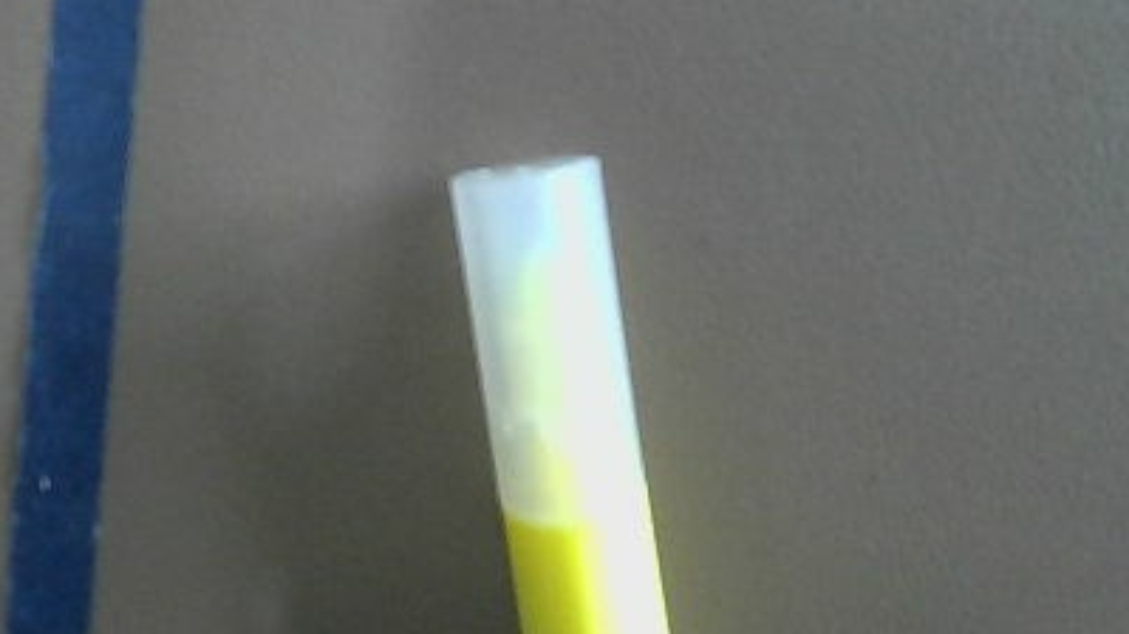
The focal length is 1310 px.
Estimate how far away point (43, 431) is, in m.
0.147
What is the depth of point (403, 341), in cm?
14.5
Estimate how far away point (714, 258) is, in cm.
14.2
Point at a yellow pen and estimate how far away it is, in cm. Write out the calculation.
Pixel: (533, 222)
Opposite edges: (504, 515), (647, 494)
Apparent size = sqrt((647 - 504)^2 + (515 - 494)^2) = 145 px
True size ≈ 1.5 cm
Distance from the camera = focal length * true size / apparent size = 1310 * 1.5 / 145 = 13.6 cm
